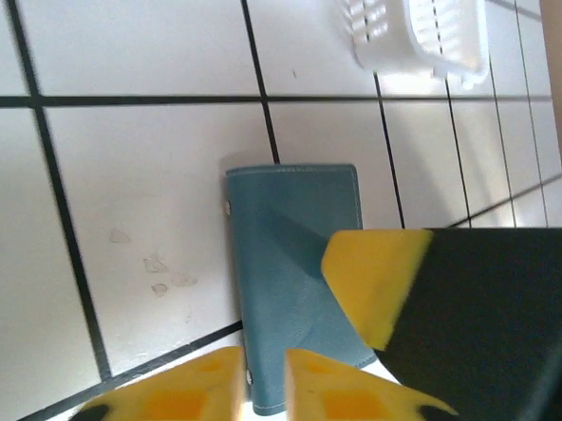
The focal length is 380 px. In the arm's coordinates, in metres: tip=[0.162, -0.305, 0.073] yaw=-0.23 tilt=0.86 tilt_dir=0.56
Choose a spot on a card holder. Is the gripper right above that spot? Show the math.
Card holder: at (287, 237)
Spot straight below the gripper: (155, 332)
Gap right in the image ≈ 0.053 m
Gap up in the image ≈ 0.038 m
Image right, in the arm's axes = (cos(yaw), sin(yaw)) = (cos(-0.23), sin(-0.23)) = (0.974, -0.228)
Image up, in the arm's axes = (-sin(yaw), cos(yaw)) = (0.228, 0.974)
Move = gap right × image right + gap up × image up = 0.053 × (0.974, -0.228) + 0.038 × (0.228, 0.974) = (0.060, 0.025) m
Goal = tip + move = (0.162, -0.305) + (0.060, 0.025) = (0.222, -0.280) m
Length of the move = √(0.060² + 0.025²) = 0.065 m
Lined up (within 0.02 m)? 0.065 ≥ 0.02, so no
